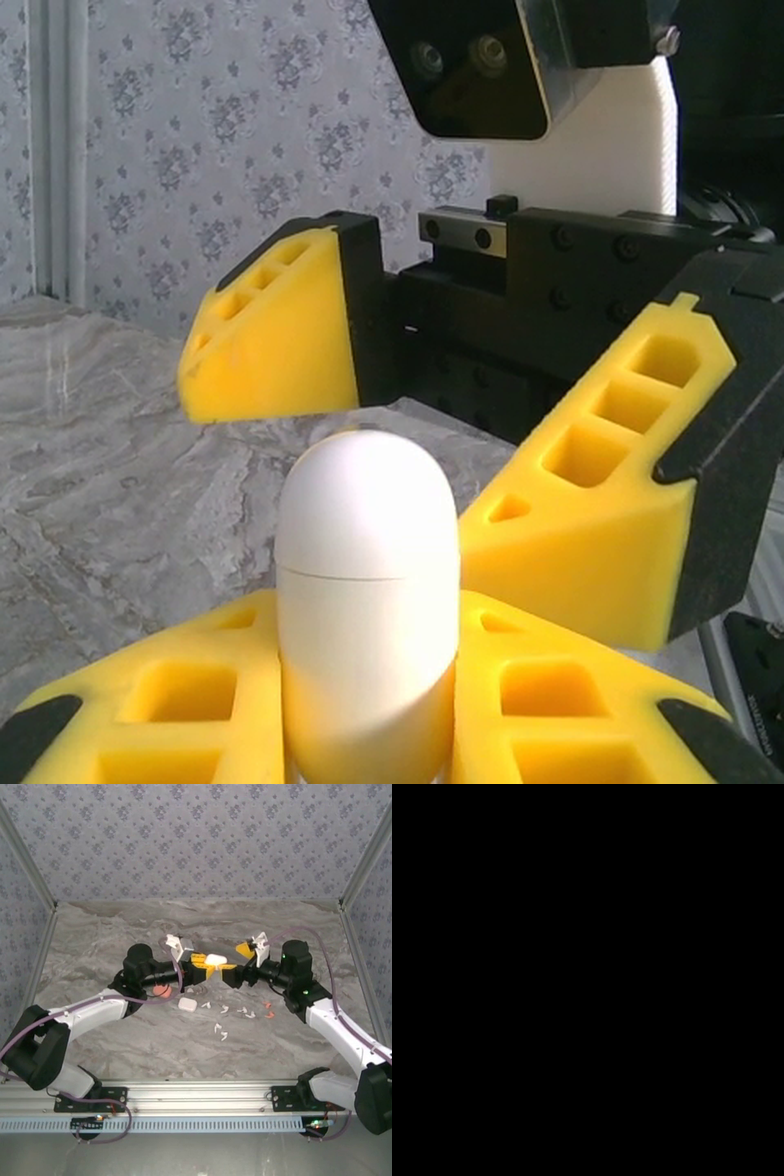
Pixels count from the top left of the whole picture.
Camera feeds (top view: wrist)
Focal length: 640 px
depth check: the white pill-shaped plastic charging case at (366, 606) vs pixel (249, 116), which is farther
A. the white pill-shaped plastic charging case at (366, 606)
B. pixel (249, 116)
B.
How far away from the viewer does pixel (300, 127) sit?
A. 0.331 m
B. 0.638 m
B.
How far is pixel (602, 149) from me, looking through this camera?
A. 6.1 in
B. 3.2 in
A.
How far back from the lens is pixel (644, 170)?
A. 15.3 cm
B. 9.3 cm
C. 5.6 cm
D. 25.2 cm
A.
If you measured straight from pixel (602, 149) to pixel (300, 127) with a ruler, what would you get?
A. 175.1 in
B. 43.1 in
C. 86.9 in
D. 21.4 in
D.
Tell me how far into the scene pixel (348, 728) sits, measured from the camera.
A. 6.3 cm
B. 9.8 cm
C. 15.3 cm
A.
